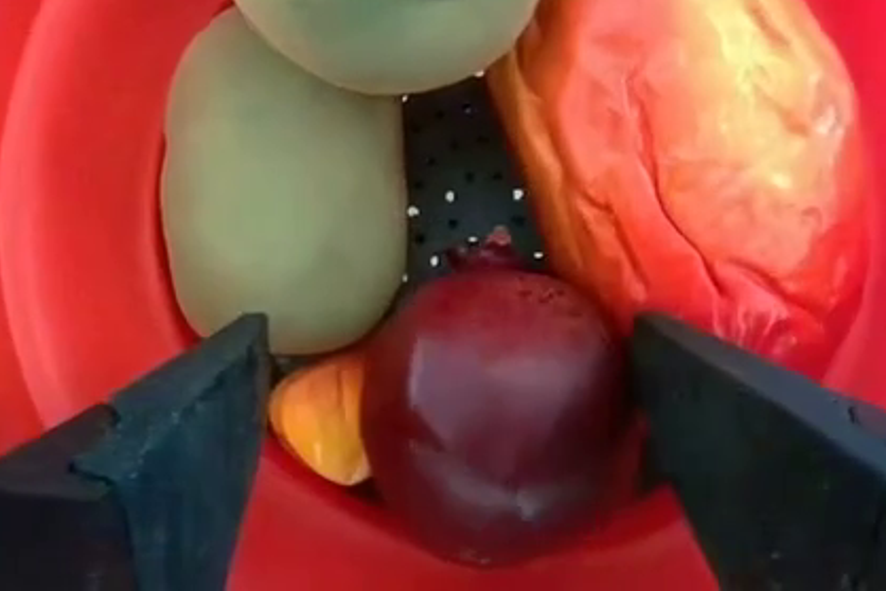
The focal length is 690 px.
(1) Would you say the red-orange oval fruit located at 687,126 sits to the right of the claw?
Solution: yes
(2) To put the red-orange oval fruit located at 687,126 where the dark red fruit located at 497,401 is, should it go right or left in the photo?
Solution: left
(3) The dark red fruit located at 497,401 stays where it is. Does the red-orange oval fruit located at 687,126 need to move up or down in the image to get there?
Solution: down
